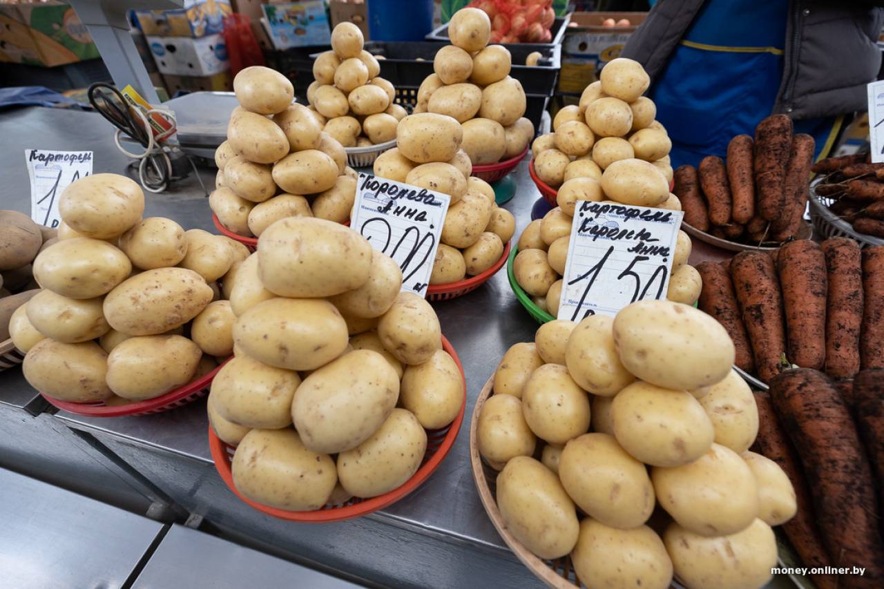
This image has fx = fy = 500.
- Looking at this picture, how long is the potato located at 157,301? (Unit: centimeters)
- 10.2cm.
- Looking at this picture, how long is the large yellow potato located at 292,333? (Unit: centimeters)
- 8.5cm.
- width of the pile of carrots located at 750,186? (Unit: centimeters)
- 23.0cm.
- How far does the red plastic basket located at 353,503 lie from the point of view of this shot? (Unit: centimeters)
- 44.1cm.
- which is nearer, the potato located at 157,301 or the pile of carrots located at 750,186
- The potato.
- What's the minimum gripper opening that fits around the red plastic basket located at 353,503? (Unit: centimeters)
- 19.2cm.
